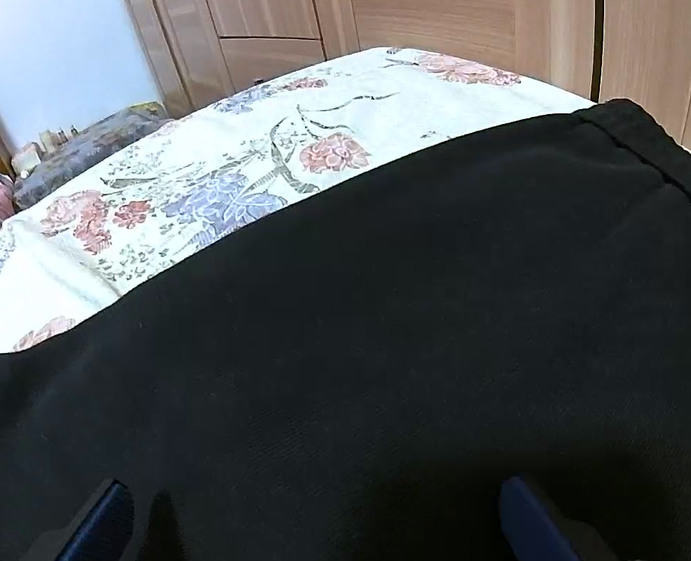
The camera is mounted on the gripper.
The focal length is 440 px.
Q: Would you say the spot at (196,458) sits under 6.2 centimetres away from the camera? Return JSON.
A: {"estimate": false}
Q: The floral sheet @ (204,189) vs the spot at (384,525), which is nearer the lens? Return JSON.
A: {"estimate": "spot at (384,525)"}
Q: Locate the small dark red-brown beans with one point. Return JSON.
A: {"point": null}
